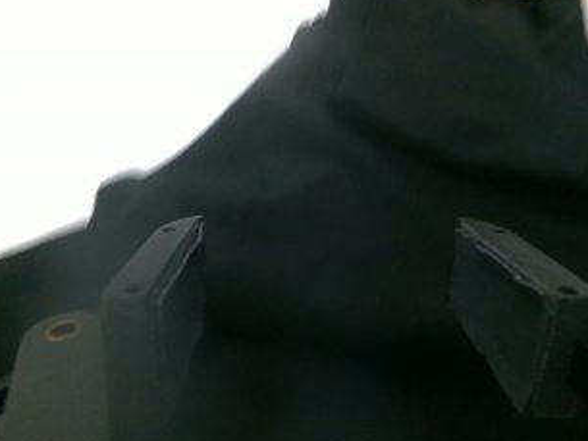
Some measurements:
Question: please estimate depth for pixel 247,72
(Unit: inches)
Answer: Approximately 9.3 in.

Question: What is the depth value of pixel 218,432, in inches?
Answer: Approximately 4.5 in.

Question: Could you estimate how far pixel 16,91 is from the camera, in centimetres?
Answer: Approximately 24.1 cm.

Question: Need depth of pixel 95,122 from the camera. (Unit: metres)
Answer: Approximately 0.220 m.

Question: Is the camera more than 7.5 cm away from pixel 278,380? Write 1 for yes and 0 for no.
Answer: 1

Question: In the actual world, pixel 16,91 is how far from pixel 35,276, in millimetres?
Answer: Approximately 136 mm.

